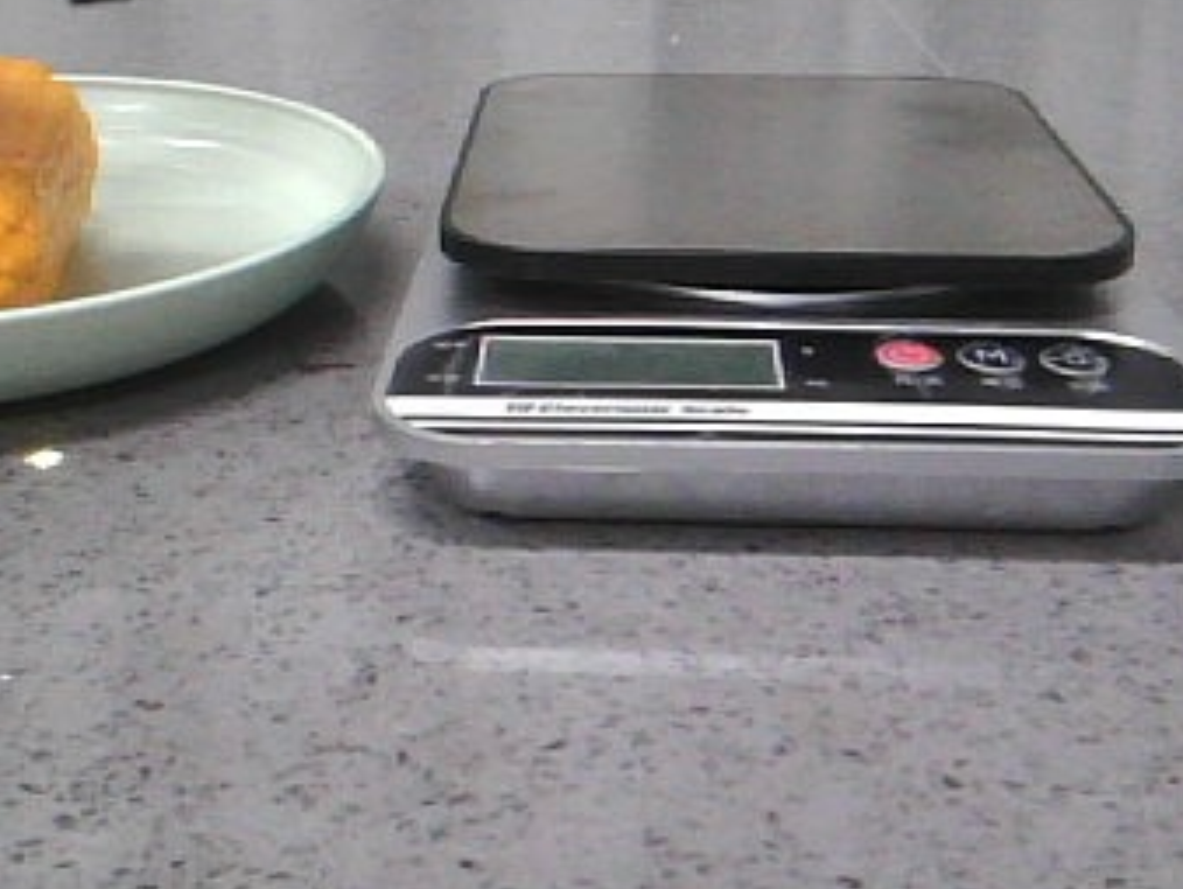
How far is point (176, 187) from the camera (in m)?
0.467
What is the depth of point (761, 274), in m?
0.322
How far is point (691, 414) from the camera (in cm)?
28.8
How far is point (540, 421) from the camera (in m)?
0.292
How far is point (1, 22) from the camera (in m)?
0.769
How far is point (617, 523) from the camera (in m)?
0.293
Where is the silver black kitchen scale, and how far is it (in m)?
(736, 281), 0.323 m
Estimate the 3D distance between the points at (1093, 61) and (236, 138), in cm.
51.5
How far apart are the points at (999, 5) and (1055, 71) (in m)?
0.050
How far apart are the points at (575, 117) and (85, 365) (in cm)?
48.8
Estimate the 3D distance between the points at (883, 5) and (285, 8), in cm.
26.5
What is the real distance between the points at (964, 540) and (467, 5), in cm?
60.4
